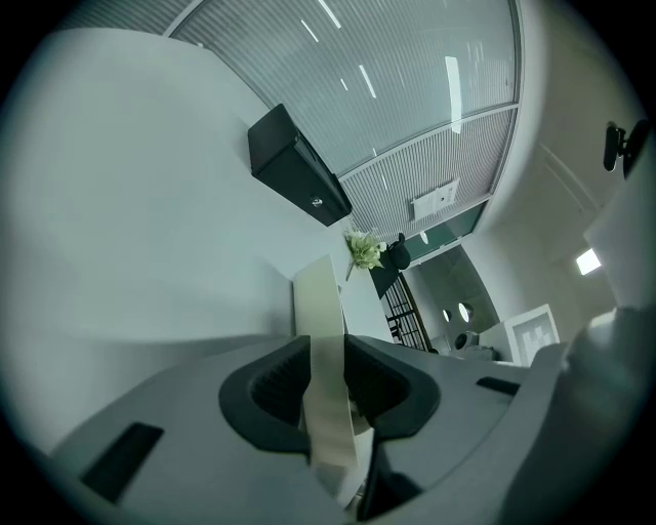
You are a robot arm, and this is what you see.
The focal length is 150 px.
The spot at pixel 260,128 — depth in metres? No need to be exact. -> 0.20 metres
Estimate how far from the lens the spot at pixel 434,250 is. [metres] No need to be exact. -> 2.38 metres
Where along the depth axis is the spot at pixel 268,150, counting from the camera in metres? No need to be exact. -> 0.18 metres
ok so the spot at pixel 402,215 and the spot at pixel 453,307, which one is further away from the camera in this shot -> the spot at pixel 453,307
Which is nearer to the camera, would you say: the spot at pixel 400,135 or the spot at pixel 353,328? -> the spot at pixel 353,328
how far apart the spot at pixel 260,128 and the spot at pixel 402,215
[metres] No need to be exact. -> 1.44 metres
